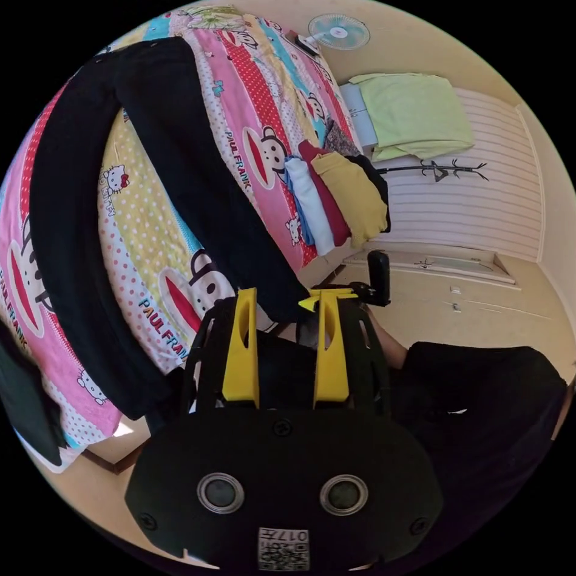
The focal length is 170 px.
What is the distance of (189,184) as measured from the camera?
0.879 ft

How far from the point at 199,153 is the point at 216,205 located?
132 millimetres

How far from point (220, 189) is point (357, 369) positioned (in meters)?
0.384

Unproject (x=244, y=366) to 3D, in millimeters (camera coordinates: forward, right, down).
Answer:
(71, -19, 35)

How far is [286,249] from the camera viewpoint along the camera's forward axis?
0.508 meters

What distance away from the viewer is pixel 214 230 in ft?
1.045

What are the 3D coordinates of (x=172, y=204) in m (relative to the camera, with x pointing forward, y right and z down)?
(0.269, -0.225, -0.165)

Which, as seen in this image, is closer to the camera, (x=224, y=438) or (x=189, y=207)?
(x=224, y=438)

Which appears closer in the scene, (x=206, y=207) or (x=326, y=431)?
(x=326, y=431)

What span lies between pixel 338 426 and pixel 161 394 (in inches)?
14.86

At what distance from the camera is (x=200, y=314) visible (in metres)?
0.330

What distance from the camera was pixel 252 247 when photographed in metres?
0.352

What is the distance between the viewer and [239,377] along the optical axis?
6.6cm

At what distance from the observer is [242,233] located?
0.341 meters

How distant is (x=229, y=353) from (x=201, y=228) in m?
0.310

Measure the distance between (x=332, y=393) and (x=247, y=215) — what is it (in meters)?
0.357

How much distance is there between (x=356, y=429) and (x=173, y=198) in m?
0.398

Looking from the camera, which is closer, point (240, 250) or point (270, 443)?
point (270, 443)

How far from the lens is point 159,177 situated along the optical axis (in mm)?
236

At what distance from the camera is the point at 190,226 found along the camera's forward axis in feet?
0.976

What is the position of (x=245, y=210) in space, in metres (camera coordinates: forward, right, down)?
(0.338, -0.090, -0.165)
